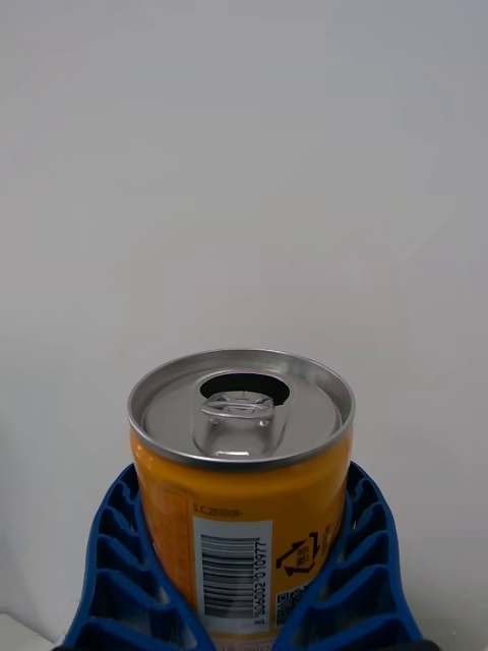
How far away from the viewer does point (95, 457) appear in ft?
1.559

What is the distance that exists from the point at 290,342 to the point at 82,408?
0.297 meters

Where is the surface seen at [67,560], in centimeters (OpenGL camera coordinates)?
(-24.4, -32.8, -55.2)

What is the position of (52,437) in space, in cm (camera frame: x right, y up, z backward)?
(-24.8, -14.6, -51.7)

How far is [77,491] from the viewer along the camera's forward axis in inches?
20.08

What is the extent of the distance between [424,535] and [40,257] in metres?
0.426

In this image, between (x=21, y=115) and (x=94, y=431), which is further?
(x=94, y=431)

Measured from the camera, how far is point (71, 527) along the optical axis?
0.532 metres

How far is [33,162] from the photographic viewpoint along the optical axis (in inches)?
15.62

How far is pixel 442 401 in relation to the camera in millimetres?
238

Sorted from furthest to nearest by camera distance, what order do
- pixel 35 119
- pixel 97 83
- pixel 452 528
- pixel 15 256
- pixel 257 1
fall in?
pixel 15 256
pixel 35 119
pixel 97 83
pixel 257 1
pixel 452 528

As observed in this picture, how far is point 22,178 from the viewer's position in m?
0.409

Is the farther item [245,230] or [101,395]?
[101,395]

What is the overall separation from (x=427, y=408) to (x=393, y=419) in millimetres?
22

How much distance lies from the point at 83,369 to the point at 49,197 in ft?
0.603

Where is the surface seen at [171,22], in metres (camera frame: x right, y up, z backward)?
(-0.054, 0.230, -0.299)

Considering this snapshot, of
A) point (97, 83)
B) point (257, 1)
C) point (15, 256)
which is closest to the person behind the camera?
point (257, 1)

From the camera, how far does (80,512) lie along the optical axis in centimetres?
51.4

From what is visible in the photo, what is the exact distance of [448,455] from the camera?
0.240 meters

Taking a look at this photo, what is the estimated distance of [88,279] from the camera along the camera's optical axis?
0.390m

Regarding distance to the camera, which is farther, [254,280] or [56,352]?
[56,352]

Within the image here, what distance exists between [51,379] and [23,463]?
0.171m

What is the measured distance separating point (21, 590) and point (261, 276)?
0.679m
